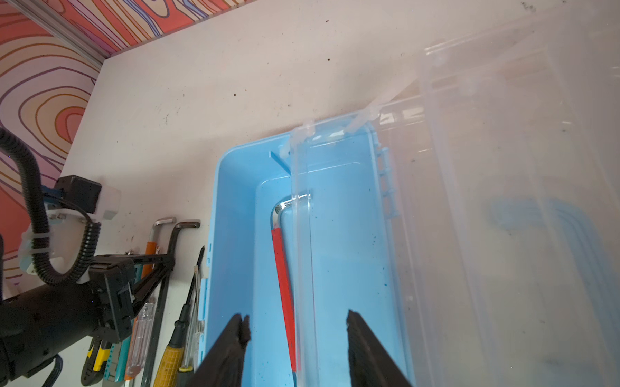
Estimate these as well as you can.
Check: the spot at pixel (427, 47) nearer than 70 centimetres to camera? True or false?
true
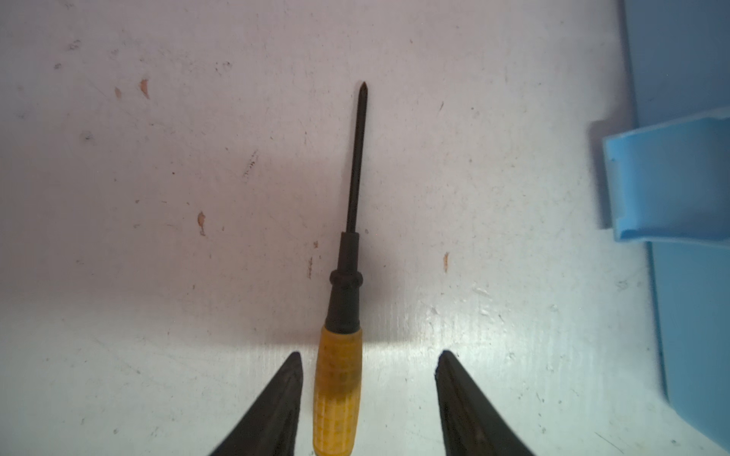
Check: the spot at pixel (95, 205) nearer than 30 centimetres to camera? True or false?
true
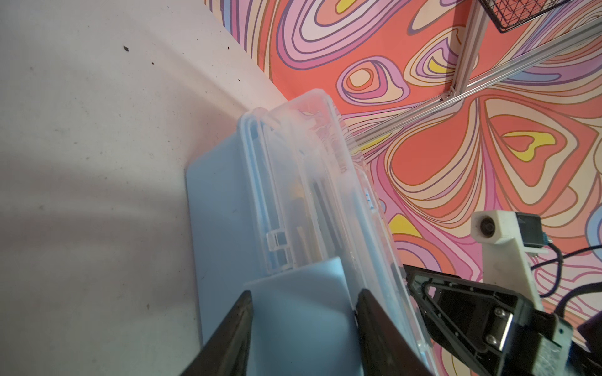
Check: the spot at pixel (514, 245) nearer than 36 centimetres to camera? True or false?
true
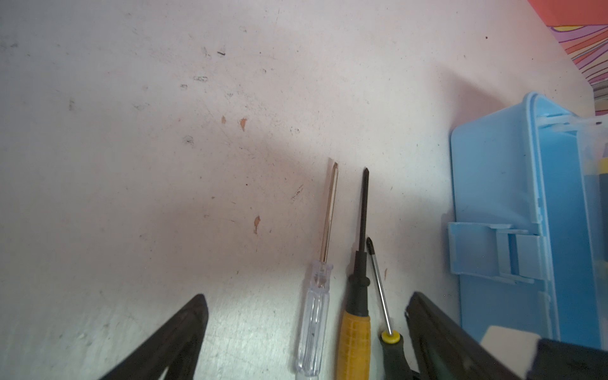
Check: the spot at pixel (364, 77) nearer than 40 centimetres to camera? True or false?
true
